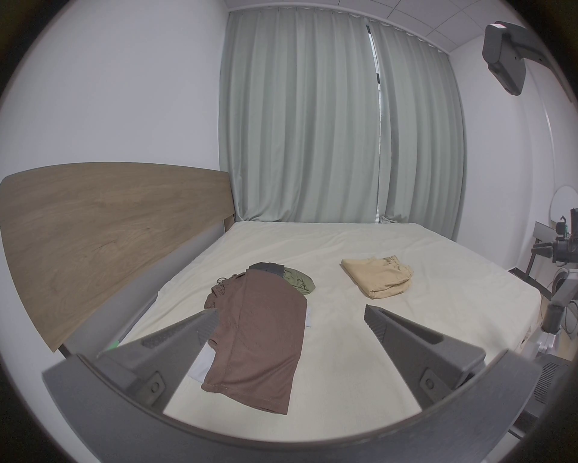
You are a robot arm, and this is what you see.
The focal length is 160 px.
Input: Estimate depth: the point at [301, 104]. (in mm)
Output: Roughly 1144 mm.
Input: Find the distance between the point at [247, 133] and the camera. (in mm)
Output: Roughly 1212 mm.
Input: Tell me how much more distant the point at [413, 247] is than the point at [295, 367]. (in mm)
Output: Roughly 603 mm.
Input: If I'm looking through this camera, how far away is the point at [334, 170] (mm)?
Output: Roughly 1350 mm.
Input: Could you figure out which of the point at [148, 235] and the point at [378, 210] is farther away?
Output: The point at [378, 210].
